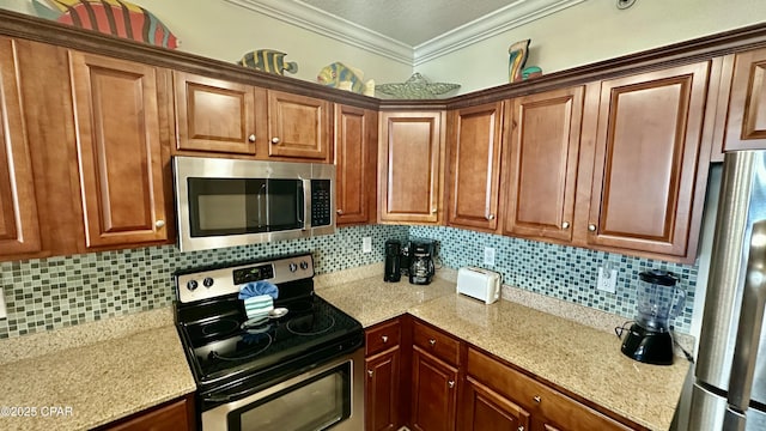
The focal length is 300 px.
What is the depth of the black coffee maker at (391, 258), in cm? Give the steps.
Endpoints: (393, 239), (392, 282)
Physical size ≈ 34.6 cm
Size in the image = sqrt((393 - 392)^2 + (282 - 239)^2) = 43 px
Distance = focal length * physical size / size in the image = 300 * 34.6 / 43 = 241.4 cm
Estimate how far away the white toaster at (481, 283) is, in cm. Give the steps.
Endpoints: (456, 285), (501, 285)
Physical size ≈ 30.6 cm
Size in the image = 501 - 456 = 45 px
Distance = focal length * physical size / size in the image = 300 * 30.6 / 45 = 204.0 cm
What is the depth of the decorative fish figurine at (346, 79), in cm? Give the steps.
Endpoints: (319, 71), (375, 85)
Physical size ≈ 39.4 cm
Size in the image = sqrt((375 - 319)^2 + (85 - 71)^2) = 58 px
Distance = focal length * physical size / size in the image = 300 * 39.4 / 58 = 203.8 cm
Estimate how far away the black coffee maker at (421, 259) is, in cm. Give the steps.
Endpoints: (421, 239), (421, 285)
Physical size ≈ 35.6 cm
Size in the image = 285 - 239 = 46 px
Distance = focal length * physical size / size in the image = 300 * 35.6 / 46 = 232.2 cm
